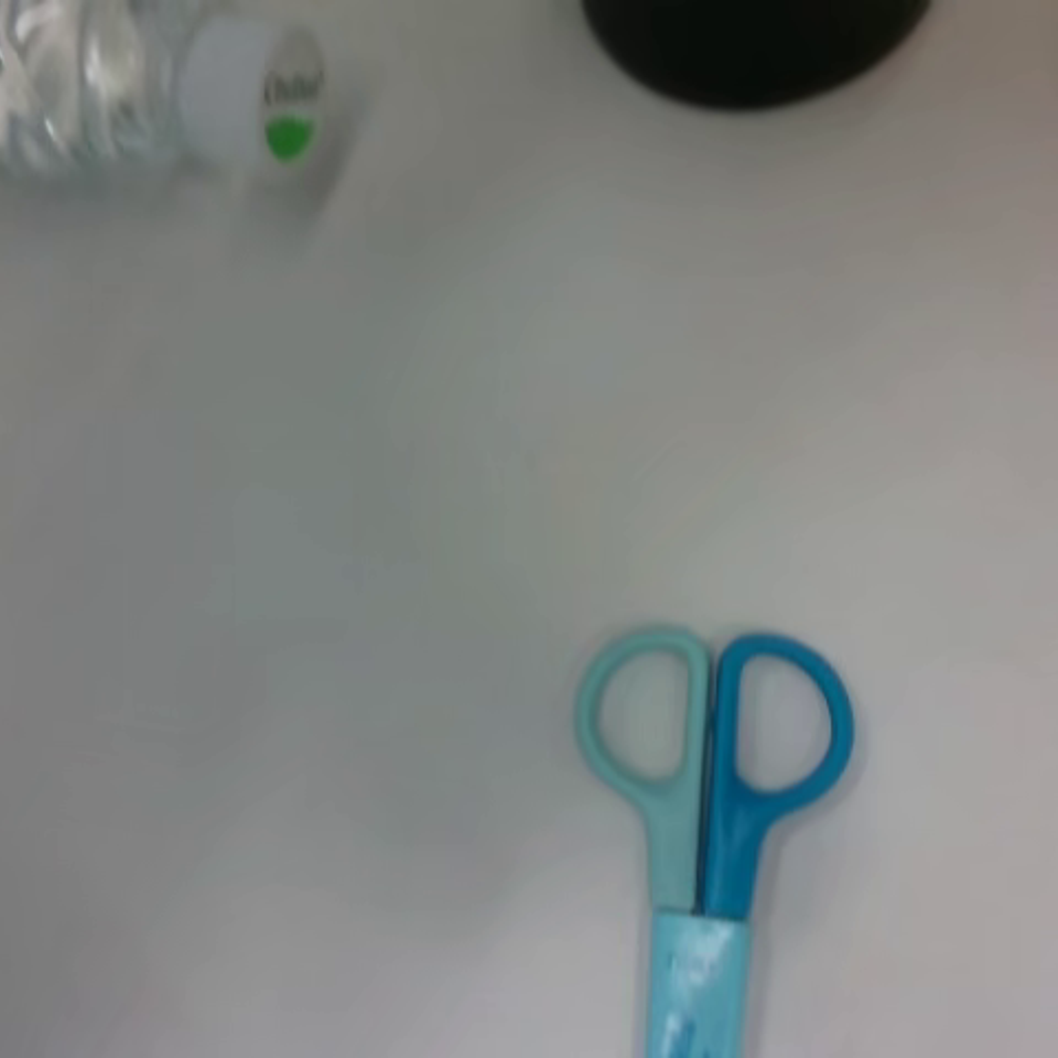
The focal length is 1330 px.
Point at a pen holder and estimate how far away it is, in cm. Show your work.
Position in the image: (708, 54)
Opposite edges: (611, 55), (887, 55)
Size in the image = 887 − 611 = 276 px
Physical size ≈ 5.7 cm
Depth = focal length × physical size ÷ size in the image = 1330 × 5.7 ÷ 276 = 27.5 cm
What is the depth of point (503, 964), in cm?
25.9
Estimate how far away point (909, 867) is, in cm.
24.8
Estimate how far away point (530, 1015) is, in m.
0.26
